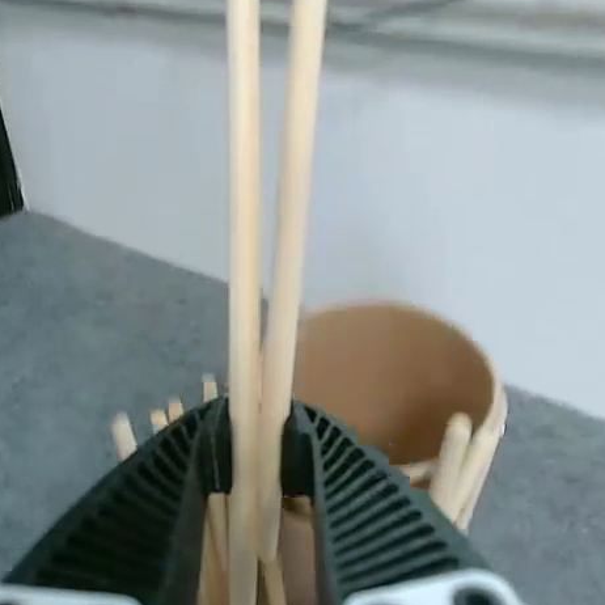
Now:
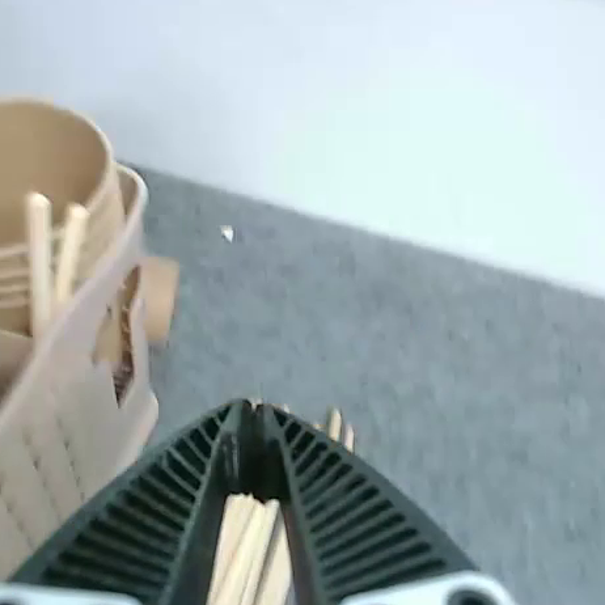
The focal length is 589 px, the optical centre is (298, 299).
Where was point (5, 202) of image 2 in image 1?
[344, 394]
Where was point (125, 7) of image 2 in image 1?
[421, 203]
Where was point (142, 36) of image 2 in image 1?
[432, 228]
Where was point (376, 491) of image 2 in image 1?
on the gripper
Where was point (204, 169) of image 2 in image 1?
hidden
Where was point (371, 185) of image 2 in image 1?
out of view
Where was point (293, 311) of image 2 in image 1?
[588, 538]
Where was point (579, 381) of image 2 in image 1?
out of view
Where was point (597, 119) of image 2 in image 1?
out of view
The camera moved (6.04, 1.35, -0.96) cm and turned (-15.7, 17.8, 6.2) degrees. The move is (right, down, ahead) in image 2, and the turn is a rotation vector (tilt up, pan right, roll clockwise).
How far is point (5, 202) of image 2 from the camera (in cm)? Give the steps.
Same point in image 1: (344, 394)
Lens distortion: small
With the camera's turn undone = (344, 394) rotated by (15.7, -17.8, -6.2) degrees = (159, 235)
Shift in x = 159 - 5 = 154 px
Pixels from centre = 159 - 298 = -139 px
Depth = (focal length · move right - pixels from centre · move ahead) / shift = (589 · 6.04 - (-139) · (-0.96)) / 154 = (3557.56 - 133.44) / 154 = 3424.12 / 154 = 22.2 cm
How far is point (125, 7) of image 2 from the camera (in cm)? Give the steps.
Same point in image 1: (421, 203)
Lens distortion: small
With the camera's turn undone = (421, 203) rotated by (15.7, -17.8, -6.2) degrees = (217, 23)
Shift in x = 217 - 125 = 92 px
Pixels from centre = 217 - 298 = -81 px
Depth = (focal length · move right - pixels from centre · move ahead) / shift = (589 · 6.04 - (-81) · (-0.96)) / 92 = (3557.56 - 77.76) / 92 = 3479.8 / 92 = 37.8 cm
